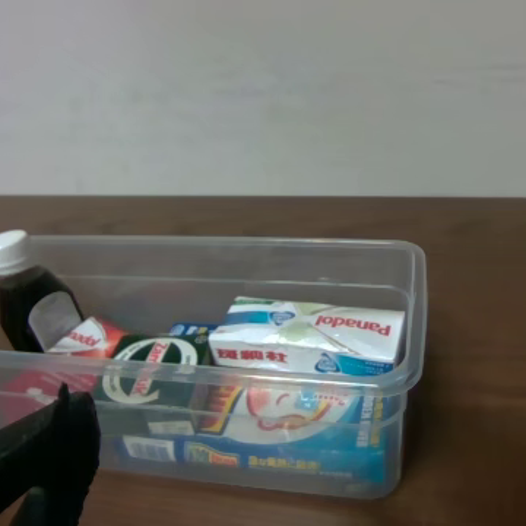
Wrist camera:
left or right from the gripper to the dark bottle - left
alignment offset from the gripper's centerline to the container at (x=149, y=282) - left by 6 inches, down by 4 inches
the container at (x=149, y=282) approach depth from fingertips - 10 inches
